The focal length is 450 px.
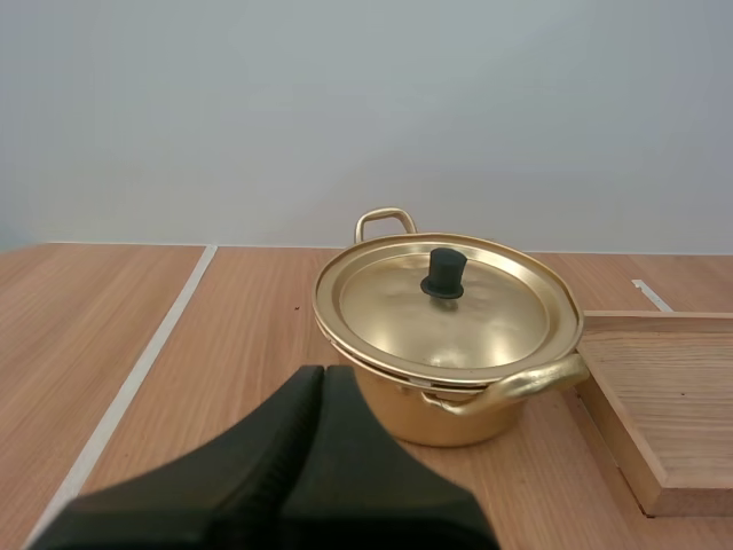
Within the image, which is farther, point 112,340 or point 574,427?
point 112,340

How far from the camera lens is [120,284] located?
419mm

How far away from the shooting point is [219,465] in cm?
6.4

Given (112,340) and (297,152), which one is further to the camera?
(297,152)

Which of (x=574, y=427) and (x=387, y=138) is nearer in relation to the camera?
(x=574, y=427)

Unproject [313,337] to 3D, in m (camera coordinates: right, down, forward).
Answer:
(-0.048, 0.056, 0.362)

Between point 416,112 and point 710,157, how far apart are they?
30.6cm

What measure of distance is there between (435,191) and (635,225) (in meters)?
0.227

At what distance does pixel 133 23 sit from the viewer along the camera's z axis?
378 mm

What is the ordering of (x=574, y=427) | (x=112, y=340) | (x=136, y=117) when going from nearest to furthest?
(x=574, y=427) < (x=112, y=340) < (x=136, y=117)

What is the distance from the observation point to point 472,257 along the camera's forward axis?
13.47 inches

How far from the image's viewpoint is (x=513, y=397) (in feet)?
0.664

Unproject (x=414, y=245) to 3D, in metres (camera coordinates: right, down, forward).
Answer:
(0.032, -0.018, 0.348)

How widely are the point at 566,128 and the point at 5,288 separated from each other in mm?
550

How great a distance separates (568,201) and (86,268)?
0.500 meters

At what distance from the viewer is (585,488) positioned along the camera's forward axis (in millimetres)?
251

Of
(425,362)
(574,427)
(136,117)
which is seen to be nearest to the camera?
(425,362)

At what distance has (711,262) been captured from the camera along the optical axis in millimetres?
494

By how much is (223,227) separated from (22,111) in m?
0.207

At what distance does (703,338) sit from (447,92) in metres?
0.303

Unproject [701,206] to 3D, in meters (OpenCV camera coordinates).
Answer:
(0.357, -0.067, 0.479)

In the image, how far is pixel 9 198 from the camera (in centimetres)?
45.8

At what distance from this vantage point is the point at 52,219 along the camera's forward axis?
1.542ft
